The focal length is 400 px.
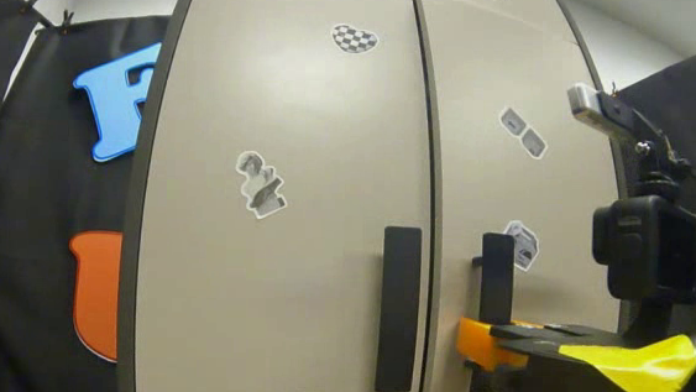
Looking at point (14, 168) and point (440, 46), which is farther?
point (14, 168)

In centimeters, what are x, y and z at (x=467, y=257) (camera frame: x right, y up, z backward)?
(10.5, -5.7, -32.9)

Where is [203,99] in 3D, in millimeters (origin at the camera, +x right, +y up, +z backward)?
(-121, 100, -321)

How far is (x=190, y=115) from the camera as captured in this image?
315mm

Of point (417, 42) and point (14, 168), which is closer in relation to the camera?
point (417, 42)

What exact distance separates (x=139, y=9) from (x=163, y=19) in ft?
0.319

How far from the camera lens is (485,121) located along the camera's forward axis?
371 mm

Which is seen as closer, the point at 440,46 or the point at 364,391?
the point at 364,391

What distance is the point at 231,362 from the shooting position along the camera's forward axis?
0.270 meters

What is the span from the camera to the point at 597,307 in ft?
1.119

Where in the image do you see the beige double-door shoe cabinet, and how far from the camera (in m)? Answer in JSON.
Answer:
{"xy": [268, 233], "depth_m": 0.303}

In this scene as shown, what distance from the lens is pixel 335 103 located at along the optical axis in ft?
1.131

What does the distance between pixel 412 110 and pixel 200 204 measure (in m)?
0.209

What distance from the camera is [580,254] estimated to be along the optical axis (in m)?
0.354

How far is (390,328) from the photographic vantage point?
10.68 inches

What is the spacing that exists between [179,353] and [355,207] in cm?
19.4

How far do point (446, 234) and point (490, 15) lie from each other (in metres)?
0.328

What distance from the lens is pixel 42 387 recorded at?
464mm
